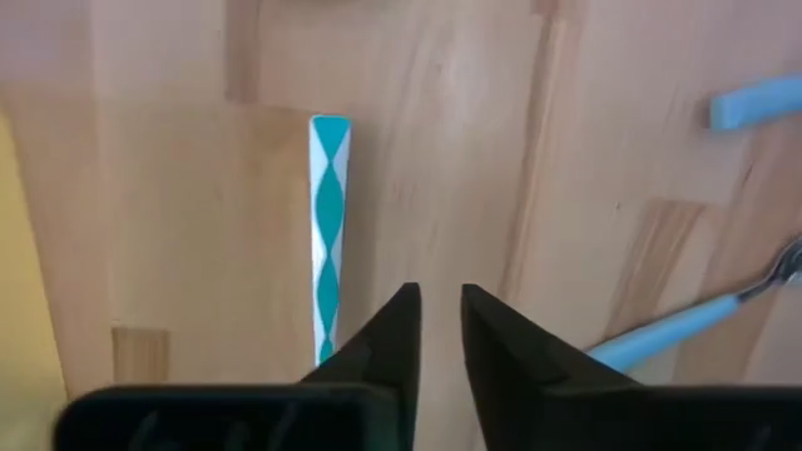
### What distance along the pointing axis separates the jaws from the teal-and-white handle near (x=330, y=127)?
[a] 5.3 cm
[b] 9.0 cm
a

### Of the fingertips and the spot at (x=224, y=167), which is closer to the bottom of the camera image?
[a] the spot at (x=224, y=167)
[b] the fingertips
b

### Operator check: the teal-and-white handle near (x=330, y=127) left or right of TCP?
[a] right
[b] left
b

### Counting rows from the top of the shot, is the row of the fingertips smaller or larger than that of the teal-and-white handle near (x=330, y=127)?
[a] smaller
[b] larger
b

